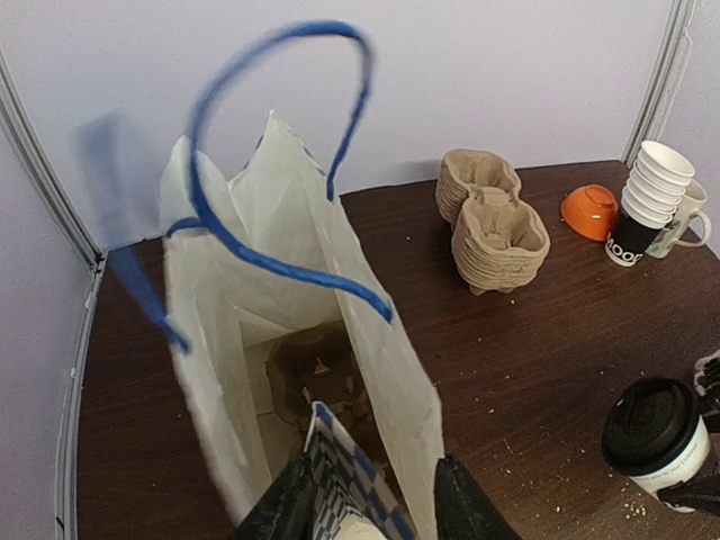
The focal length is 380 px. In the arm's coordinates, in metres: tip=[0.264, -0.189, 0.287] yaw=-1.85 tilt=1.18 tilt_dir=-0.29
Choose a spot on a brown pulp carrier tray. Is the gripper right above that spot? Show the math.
Brown pulp carrier tray: pixel (321, 377)
Going straight down, the gripper lands at: (371, 539)
Gap right in the image ~ -0.054 m
Gap up in the image ~ 0.162 m
Image right, in the arm's axes = (cos(yaw), sin(yaw)) = (cos(-1.85), sin(-1.85)) = (-0.276, -0.961)
Image up, in the arm's axes = (-sin(yaw), cos(yaw)) = (0.961, -0.276)
Move = gap right * image right + gap up * image up = -0.054 * (-0.276, -0.961) + 0.162 * (0.961, -0.276) = (0.171, 0.007) m
Target = tip + move = (0.264, -0.189) + (0.171, 0.007) = (0.435, -0.182) m
Distance to move = sqrt(0.171**2 + 0.007**2) = 0.171 m
Lined up (within 0.02 m)? 0.171 >= 0.02, so no
